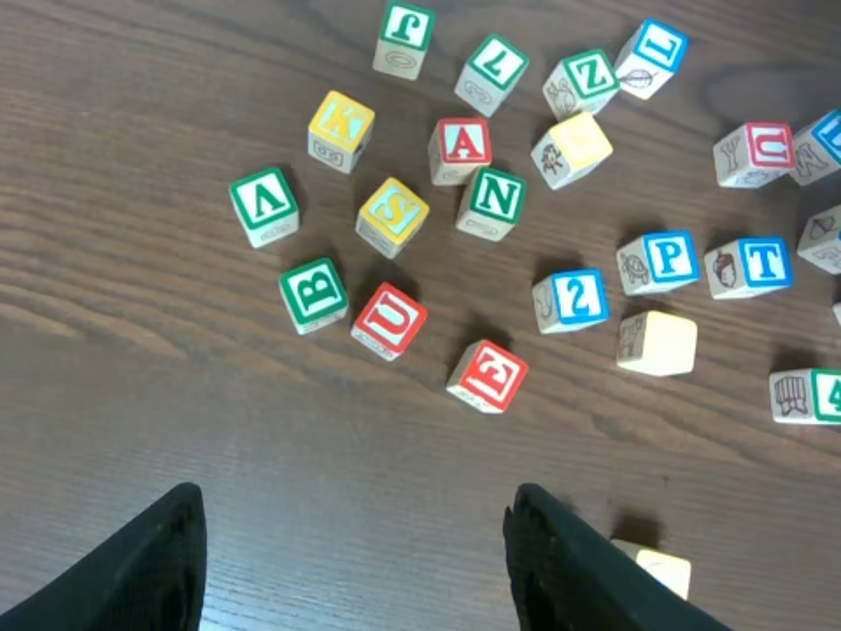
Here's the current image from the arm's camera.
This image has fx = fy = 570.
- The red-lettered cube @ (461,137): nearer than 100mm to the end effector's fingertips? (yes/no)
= No.
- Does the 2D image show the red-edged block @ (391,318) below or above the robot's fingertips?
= Above.
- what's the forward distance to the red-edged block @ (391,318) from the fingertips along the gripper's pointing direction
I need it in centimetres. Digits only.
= 20.5
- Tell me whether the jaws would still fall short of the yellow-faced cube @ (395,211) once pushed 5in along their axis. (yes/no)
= Yes.
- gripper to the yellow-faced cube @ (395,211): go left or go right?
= right
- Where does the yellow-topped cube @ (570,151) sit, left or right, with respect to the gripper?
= right
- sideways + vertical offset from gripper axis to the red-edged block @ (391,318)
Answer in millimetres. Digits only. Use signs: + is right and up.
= +22, -64
